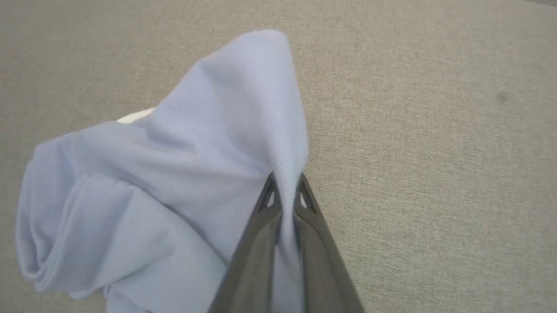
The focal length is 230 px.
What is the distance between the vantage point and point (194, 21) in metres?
0.262

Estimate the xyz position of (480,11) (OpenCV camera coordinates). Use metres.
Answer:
(0.239, -0.172, 0.260)

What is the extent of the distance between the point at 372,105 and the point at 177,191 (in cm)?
17.5

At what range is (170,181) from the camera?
0.407ft

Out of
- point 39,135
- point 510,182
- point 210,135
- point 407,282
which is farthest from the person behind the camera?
point 39,135

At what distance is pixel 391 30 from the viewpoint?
0.246 metres

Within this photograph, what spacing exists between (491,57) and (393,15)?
11.0 cm

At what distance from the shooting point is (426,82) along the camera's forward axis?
0.217m

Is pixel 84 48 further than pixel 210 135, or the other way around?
pixel 84 48

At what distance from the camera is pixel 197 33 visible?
253 millimetres

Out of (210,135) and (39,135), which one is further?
(39,135)

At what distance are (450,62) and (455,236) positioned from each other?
0.169 m

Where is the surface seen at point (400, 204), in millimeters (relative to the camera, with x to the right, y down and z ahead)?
(94, 37, 177)

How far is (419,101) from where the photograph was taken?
20.9 centimetres

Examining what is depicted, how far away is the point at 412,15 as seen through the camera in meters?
0.256

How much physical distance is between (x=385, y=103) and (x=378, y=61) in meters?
0.051

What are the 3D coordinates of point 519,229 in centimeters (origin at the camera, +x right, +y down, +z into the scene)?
(18.6, 5.6, 16.9)

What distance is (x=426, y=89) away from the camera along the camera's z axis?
21.3 cm

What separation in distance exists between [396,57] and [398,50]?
11 millimetres

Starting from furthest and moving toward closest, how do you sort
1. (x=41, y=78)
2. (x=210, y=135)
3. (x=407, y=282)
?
(x=41, y=78)
(x=407, y=282)
(x=210, y=135)

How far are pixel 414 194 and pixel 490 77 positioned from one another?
0.153 metres

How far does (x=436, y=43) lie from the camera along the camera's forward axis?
0.236m

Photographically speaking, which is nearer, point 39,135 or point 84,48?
point 39,135
